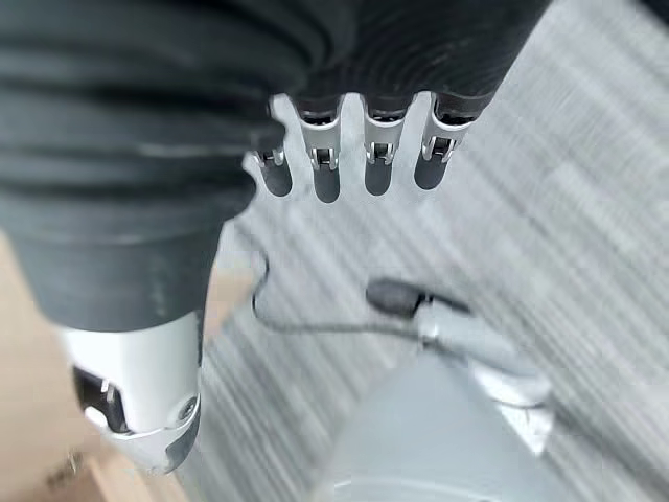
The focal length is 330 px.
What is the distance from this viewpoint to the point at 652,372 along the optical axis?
0.486 m

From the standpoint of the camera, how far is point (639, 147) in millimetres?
512

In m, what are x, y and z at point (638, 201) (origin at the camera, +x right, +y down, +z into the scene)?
(0.496, -0.100, 0.508)

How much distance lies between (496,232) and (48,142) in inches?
24.38

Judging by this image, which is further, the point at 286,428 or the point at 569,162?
the point at 286,428

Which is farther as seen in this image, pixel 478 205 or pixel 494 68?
pixel 478 205

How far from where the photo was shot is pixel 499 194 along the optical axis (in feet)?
1.849

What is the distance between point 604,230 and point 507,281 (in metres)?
0.162

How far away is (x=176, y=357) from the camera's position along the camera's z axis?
0.093 m

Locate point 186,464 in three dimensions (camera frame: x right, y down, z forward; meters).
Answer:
(-0.279, 0.420, 0.699)

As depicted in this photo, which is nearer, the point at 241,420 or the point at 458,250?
the point at 458,250

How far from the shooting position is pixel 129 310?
0.060m

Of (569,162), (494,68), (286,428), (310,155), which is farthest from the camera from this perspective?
(286,428)

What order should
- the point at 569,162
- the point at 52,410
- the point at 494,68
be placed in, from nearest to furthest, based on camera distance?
the point at 494,68 → the point at 52,410 → the point at 569,162

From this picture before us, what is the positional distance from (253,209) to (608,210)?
2.029 ft

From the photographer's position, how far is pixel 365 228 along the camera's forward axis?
2.040 feet

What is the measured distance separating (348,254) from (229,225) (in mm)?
268

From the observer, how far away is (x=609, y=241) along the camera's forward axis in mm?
515

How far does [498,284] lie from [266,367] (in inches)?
17.83

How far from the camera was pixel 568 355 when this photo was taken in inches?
20.36

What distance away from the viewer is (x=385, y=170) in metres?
0.179

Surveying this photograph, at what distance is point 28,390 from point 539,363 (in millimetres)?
710

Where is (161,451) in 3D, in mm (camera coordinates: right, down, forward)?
(-62, 73, 131)
